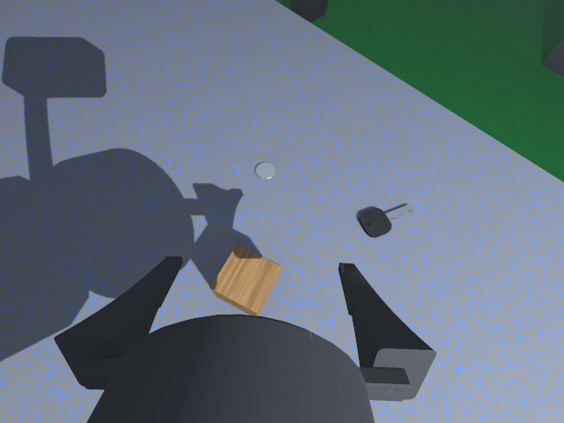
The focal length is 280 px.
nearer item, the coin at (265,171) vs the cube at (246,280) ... the cube
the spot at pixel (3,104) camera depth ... 30 cm
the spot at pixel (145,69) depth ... 34 cm
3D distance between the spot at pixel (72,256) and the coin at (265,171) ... 18 cm
